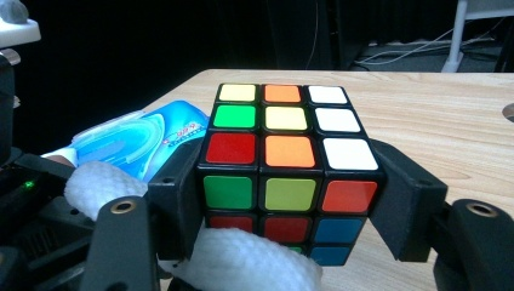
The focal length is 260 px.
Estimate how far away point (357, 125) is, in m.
0.085
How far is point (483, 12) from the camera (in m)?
1.275
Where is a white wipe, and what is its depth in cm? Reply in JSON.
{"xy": [98, 183], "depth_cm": 9.0}
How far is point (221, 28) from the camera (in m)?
1.326
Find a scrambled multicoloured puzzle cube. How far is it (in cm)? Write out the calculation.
Position in the image: (291, 176)
Endpoints: (206, 133), (377, 191)
Size in the image = √((377 - 206)² + (191 - 133)²) = 181 px
True size ≈ 5.1 cm
Depth = focal length × true size / size in the image = 260 × 5.1 / 181 = 7.3 cm
